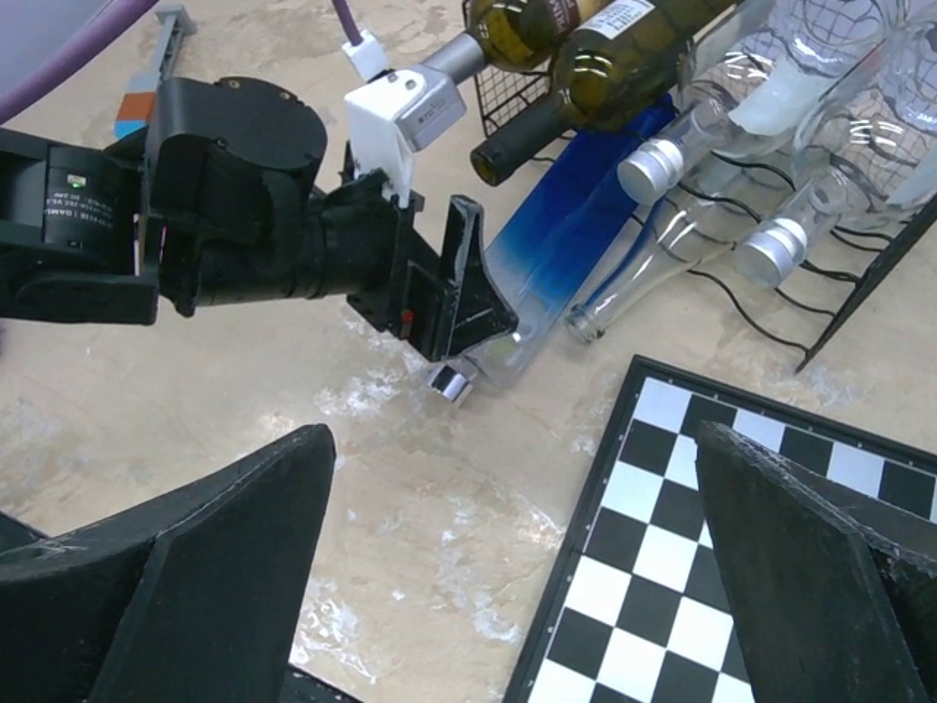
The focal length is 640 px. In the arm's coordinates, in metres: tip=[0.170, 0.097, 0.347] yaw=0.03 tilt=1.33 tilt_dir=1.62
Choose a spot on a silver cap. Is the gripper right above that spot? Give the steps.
Silver cap: at (770, 255)
Spot straight below the gripper: (555, 633)
Error right in the image ≈ 0.133 m
Error up in the image ≈ 0.179 m
Image right, in the arm's axes = (cos(yaw), sin(yaw)) = (cos(0.03), sin(0.03)) = (1.000, 0.030)
Image up, in the arm's axes = (-sin(yaw), cos(yaw)) = (-0.030, 1.000)
Move = error right × image right + error up × image up = 0.133 × (1.000, 0.030) + 0.179 × (-0.030, 1.000) = (0.128, 0.183) m
New position = tip + move = (0.170, 0.097) + (0.128, 0.183) = (0.298, 0.280) m
Distance to move = √(0.128² + 0.183²) = 0.223 m
Lined up (within 0.02 m)? 0.223 ≥ 0.02, so no
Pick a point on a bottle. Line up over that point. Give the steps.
Bottle: at (917, 109)
Spot straight below the gripper: (555, 633)
Error right in the image ≈ 0.229 m
Error up in the image ≈ 0.262 m
Image right, in the arm's axes = (cos(yaw), sin(yaw)) = (cos(0.03), sin(0.03)) = (1.000, 0.030)
Image up, in the arm's axes = (-sin(yaw), cos(yaw)) = (-0.030, 1.000)
Move = error right × image right + error up × image up = 0.229 × (1.000, 0.030) + 0.262 × (-0.030, 1.000) = (0.221, 0.269) m
New position = tip + move = (0.170, 0.097) + (0.221, 0.269) = (0.391, 0.366) m
Distance to move = √(0.221² + 0.269²) = 0.348 m
Already lined up (within 0.02 m)? 0.348 ≥ 0.02, so no
